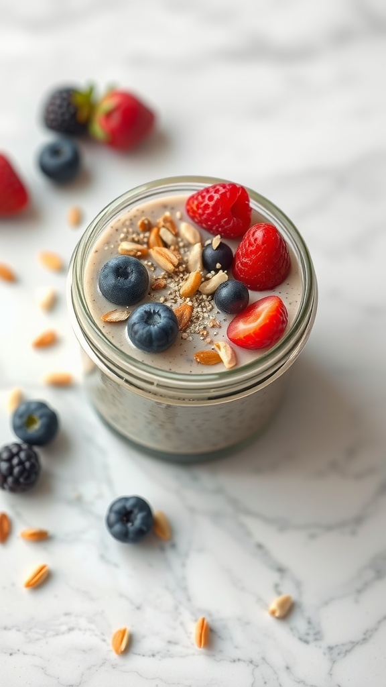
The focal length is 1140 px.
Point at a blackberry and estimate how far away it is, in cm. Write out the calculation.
Pixel: (69, 111)
Endpoints: (46, 125), (92, 91)
Size in the image = sqrt((92 - 46)^2 + (125 - 91)^2) = 57 px
Real size ≈ 2.4 cm
Distance = focal length * real size / size in the image = 1140 * 2.4 / 57 = 48.0 cm
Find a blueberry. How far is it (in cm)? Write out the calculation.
Pixel: (153, 327)
Endpoints: (131, 340), (175, 315)
Size in the image = sqrt((175 - 131)^2 + (340 - 315)^2) = 51 px
Real size ≈ 1.6 cm
Distance = focal length * real size / size in the image = 1140 * 1.6 / 51 = 35.8 cm
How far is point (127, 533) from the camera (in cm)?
39.7
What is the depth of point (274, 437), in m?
0.427
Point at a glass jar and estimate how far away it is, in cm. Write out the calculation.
Pixel: (181, 395)
Endpoints: (173, 178), (191, 459)
Size in the image = sqrt((191 - 173)^2 + (459 - 178)^2) = 282 px
Real size ≈ 9.4 cm
Distance = focal length * real size / size in the image = 1140 * 9.4 / 282 = 38.0 cm
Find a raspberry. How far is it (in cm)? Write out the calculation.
Pixel: (221, 209)
Endpoints: (186, 201), (250, 216)
Size in the image = sqrt((250 - 186)^2 + (216 - 201)^2) = 66 px
Real size ≈ 2.2 cm
Distance = focal length * real size / size in the image = 1140 * 2.2 / 66 = 38.0 cm
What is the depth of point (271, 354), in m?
0.365
